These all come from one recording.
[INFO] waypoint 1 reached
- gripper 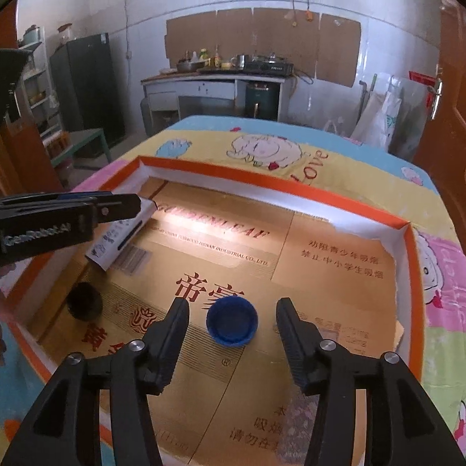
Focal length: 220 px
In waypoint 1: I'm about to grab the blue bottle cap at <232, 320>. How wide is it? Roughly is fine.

Approximately 3 cm.

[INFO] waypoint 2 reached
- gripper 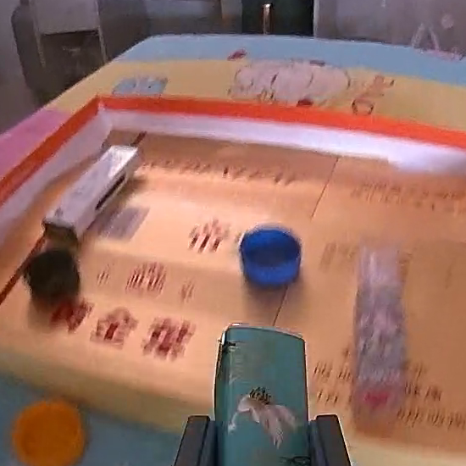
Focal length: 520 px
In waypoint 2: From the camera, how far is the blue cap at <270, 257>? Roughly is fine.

Approximately 26 cm.

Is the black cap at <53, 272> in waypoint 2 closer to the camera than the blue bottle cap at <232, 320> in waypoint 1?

Nope.

